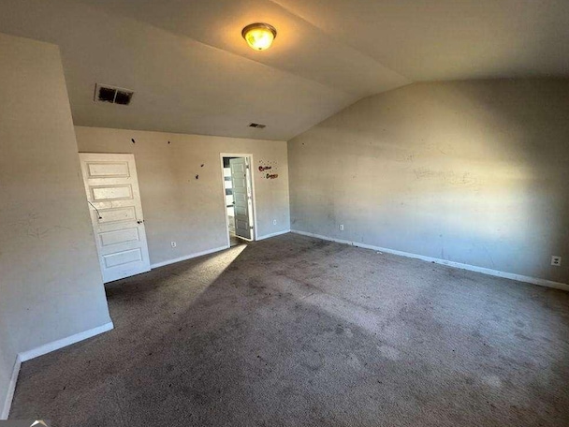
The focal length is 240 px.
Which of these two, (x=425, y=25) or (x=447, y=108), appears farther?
(x=447, y=108)

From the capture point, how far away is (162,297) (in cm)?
311

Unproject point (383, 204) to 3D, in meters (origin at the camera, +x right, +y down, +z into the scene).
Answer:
(1.83, -0.16, 4.45)

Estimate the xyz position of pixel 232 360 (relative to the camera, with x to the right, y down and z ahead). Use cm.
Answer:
(-44, 124, 200)

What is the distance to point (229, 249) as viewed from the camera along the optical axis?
5065 mm

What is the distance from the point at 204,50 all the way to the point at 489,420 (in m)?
3.76

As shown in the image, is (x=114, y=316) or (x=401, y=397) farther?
(x=114, y=316)

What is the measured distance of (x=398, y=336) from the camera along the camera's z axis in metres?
2.22

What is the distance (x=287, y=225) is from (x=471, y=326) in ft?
14.6

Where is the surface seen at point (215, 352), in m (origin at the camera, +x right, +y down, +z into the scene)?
(-0.61, 1.23, 2.09)

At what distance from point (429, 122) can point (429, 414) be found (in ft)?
12.1

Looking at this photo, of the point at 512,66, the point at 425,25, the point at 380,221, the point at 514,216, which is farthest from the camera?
the point at 380,221

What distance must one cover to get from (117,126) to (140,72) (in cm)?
134

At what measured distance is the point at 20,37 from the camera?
191cm

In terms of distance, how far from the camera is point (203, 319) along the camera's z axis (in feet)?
8.49

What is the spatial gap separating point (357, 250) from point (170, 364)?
366 centimetres

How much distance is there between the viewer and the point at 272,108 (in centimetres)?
410

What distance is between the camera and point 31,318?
2.09 m

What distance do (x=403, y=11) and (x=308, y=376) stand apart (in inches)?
111

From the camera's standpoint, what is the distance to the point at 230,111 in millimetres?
3901

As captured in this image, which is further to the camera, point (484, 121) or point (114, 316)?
point (484, 121)

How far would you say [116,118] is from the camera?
3356 millimetres

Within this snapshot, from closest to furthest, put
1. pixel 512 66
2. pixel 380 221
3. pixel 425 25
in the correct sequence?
pixel 425 25 → pixel 512 66 → pixel 380 221
